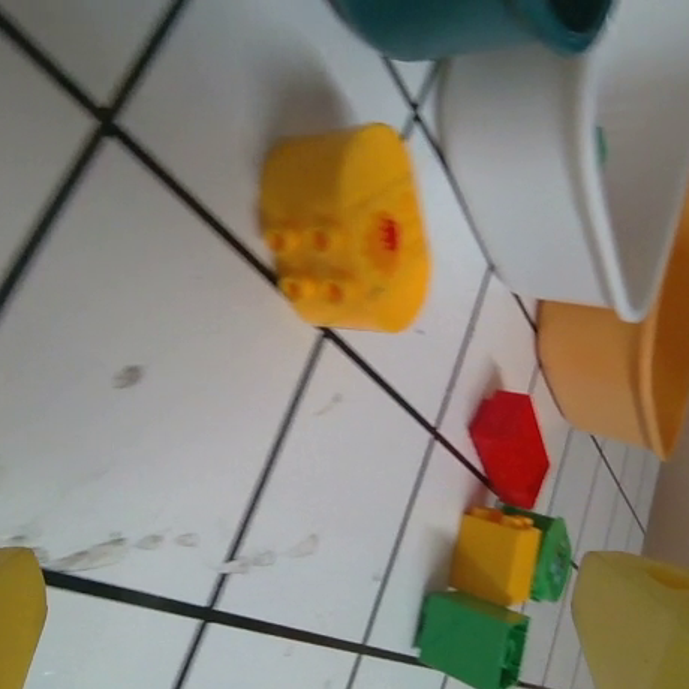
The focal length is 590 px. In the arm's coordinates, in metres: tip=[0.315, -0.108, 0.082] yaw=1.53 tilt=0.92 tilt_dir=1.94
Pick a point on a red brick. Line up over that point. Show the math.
Red brick: pixel (511, 447)
Going straight down, the gripper lands at: (67, 478)
Offset right in the image ≈ 0.218 m
Offset up in the image ≈ -0.035 m, after correcting for the viewing angle (in raw pixels, the point is above the landing spot)
Image right, in the arm's axes = (cos(yaw), sin(yaw)) = (cos(1.53), sin(1.53)) = (0.041, 0.999)
Image up, in the arm's axes = (-sin(yaw), cos(yaw)) = (-0.999, 0.041)
Move = offset right × image right + offset up × image up = 0.218 × (0.041, 0.999) + (-0.035) × (-0.999, 0.041) = (0.044, 0.216) m
Target = tip + move = (0.315, -0.108) + (0.044, 0.216) = (0.359, 0.108) m
Length of the move = √(0.044² + 0.216²) = 0.220 m
Lined up to begin with (within 0.02 m)? 0.220 ≥ 0.02, so no
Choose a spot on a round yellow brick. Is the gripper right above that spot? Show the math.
Round yellow brick: pixel (346, 225)
Going straight down, the gripper lands at: (67, 478)
Offset right in the image ≈ 0.067 m
Offset up in the image ≈ 0.062 m
Image right, in the arm's axes = (cos(yaw), sin(yaw)) = (cos(1.53), sin(1.53)) = (0.041, 0.999)
Image up, in the arm's axes = (-sin(yaw), cos(yaw)) = (-0.999, 0.041)
Move = offset right × image right + offset up × image up = 0.067 × (0.041, 0.999) + 0.062 × (-0.999, 0.041) = (-0.059, 0.069) m
Target = tip + move = (0.315, -0.108) + (-0.059, 0.069) = (0.256, -0.039) m
Length of the move = √((-0.059)² + 0.069²) = 0.091 m
Lined up (within 0.02 m)? 0.091 ≥ 0.02, so no
